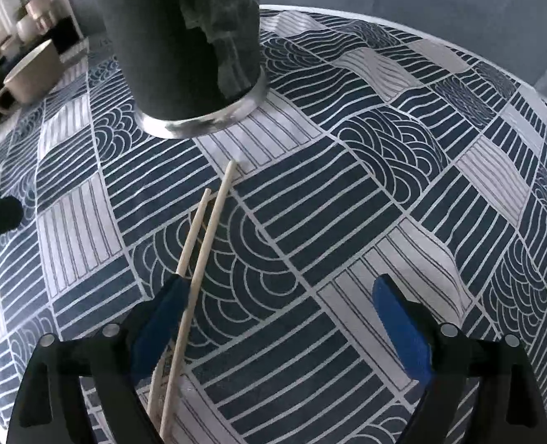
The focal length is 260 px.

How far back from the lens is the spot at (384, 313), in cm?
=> 9.5 cm.
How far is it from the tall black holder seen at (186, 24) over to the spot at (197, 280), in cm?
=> Around 13.5 cm.
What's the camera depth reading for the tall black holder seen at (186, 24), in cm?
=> 9.8 cm, roughly.
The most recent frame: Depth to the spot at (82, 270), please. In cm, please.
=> 12.5 cm or so.
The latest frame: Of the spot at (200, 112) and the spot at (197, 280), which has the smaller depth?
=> The spot at (197, 280) is nearer.
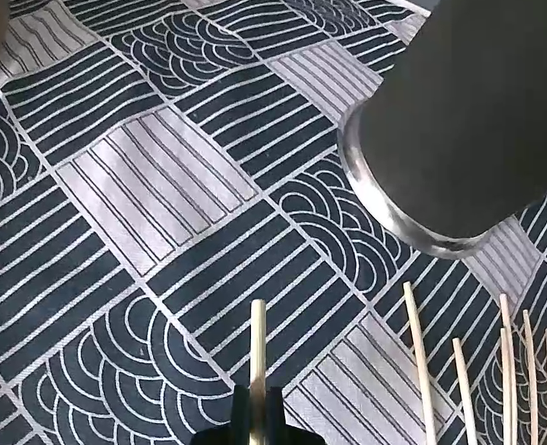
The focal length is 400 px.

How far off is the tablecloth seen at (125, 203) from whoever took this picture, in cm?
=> It's about 17.3 cm away.
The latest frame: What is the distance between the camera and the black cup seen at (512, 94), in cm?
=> Its depth is about 12.8 cm.
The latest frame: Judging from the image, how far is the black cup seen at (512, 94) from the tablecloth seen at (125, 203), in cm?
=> 17.0 cm or so.
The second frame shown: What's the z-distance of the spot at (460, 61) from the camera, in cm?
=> Around 14.0 cm.
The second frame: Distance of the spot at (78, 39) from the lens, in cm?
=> I'd estimate 21.8 cm.
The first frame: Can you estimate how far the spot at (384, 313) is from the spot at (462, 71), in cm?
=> Estimated: 32.9 cm.
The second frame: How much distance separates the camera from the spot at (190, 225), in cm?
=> The spot at (190, 225) sits about 17.7 cm away.
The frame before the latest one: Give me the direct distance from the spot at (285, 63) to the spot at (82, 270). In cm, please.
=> Around 23.6 cm, point to point.
